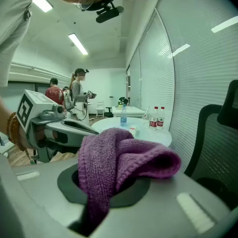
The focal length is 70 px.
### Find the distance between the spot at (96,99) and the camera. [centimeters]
334.1 centimeters.

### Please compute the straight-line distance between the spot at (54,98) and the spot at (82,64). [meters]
Close to 2.907 meters.

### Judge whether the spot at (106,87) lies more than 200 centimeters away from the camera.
yes

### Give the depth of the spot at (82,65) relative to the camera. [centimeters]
Close to 283.2 centimeters.

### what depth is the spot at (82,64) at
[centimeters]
281.0 centimeters from the camera.

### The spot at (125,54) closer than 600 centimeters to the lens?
yes

